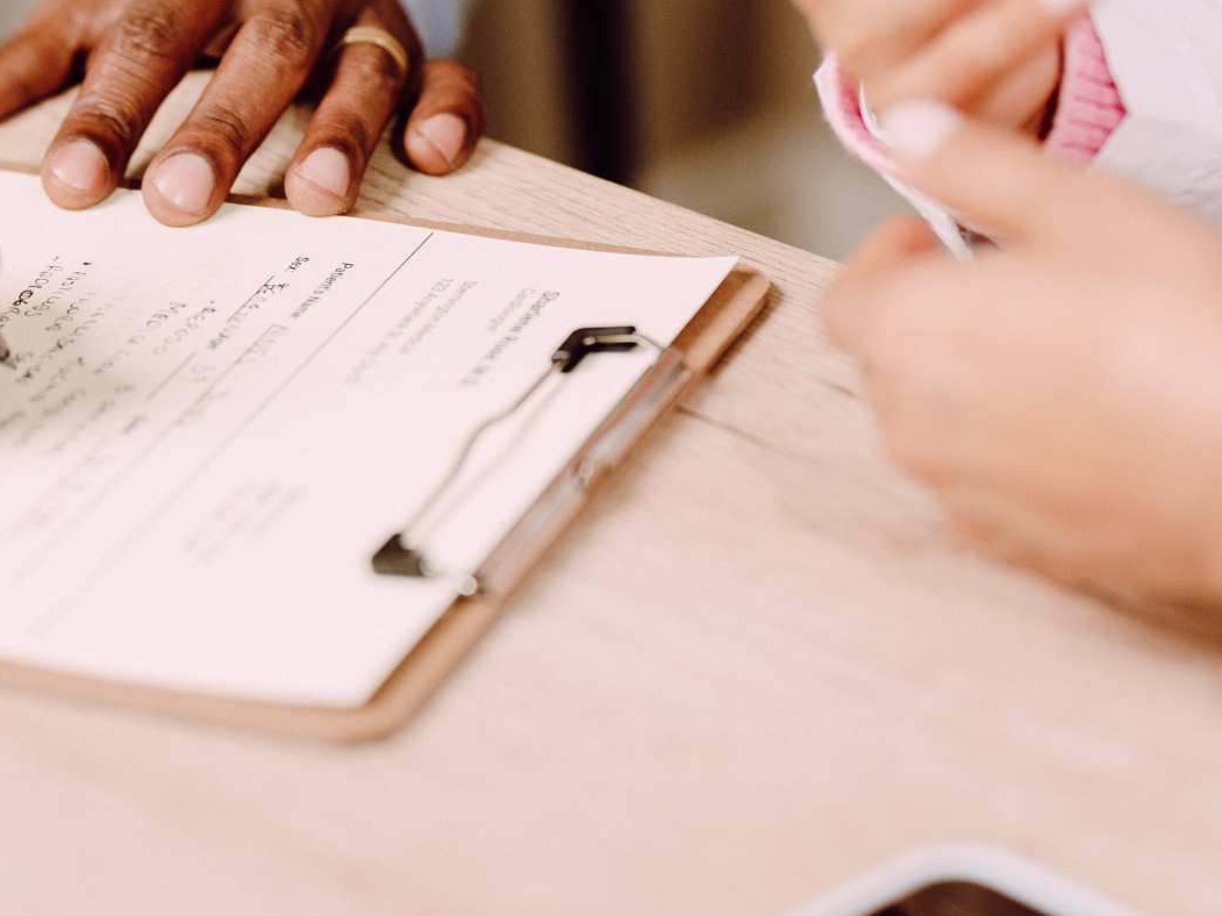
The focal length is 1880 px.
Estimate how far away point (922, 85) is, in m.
0.344
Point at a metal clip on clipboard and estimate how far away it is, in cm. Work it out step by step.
Position in the image: (569, 478)
Opposite edges: (392, 577), (671, 346)
Size in the image = sqrt((671 - 392)^2 + (577 - 346)^2) = 362 px
Real size: about 6.9 cm
Distance = focal length * real size / size in the image = 1880 * 6.9 / 362 = 35.8 cm
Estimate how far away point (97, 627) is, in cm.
33.4
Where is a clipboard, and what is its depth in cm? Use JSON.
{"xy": [234, 710], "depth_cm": 32.1}
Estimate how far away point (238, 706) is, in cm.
32.1
